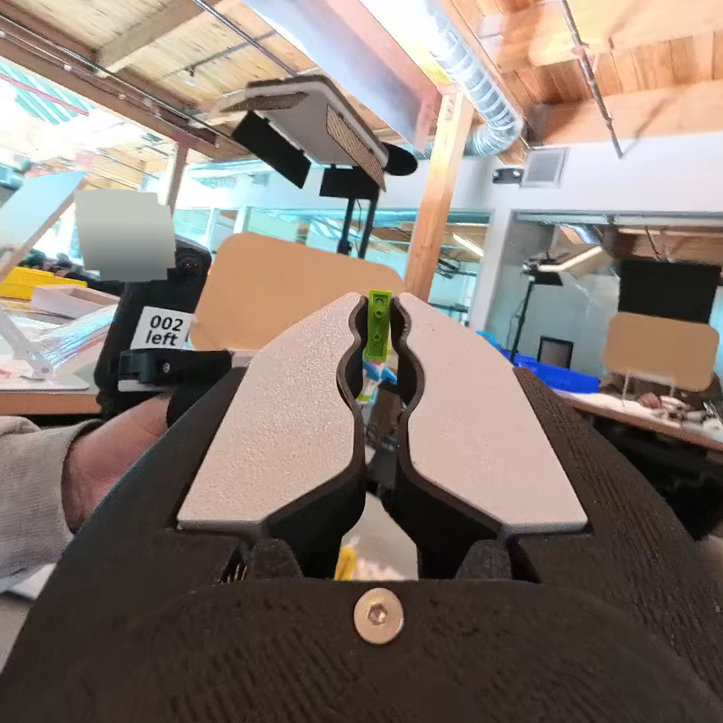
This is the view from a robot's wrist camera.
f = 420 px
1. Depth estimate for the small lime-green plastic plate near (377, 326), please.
0.4 feet
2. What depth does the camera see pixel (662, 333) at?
4.8 feet
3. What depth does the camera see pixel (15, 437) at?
0.8 feet
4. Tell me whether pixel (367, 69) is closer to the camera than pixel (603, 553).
No
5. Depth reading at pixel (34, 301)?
4.6 feet
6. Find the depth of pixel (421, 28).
7.1 feet
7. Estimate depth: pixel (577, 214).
12.2 feet
